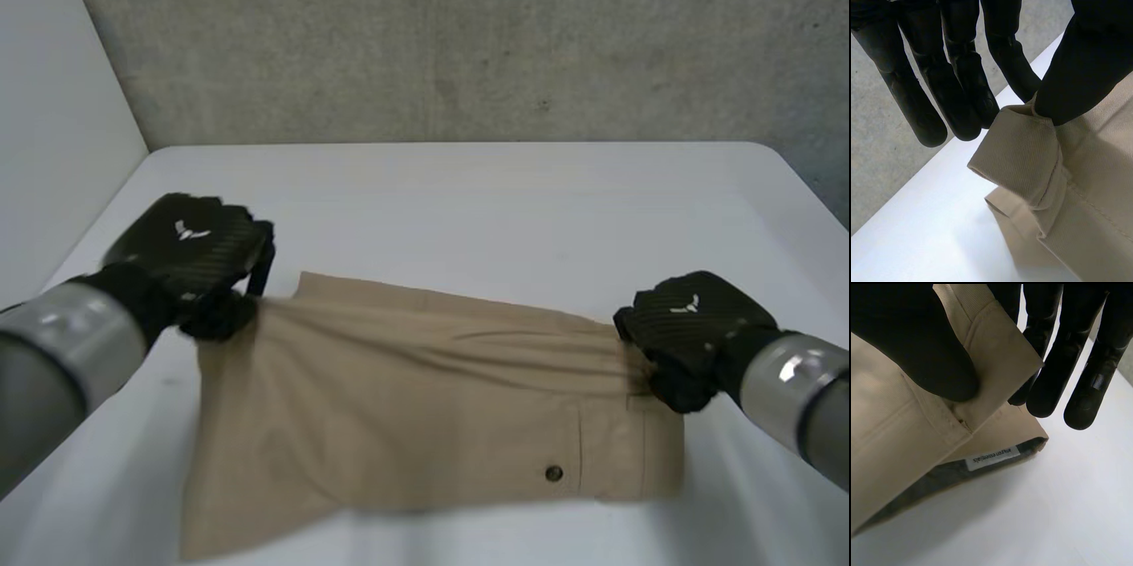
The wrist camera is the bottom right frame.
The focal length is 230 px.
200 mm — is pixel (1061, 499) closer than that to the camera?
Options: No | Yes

No

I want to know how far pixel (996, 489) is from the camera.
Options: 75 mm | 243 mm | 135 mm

243 mm

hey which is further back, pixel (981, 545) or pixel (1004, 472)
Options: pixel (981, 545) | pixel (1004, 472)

pixel (1004, 472)

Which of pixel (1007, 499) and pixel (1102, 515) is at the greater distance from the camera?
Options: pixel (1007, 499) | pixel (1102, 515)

pixel (1102, 515)

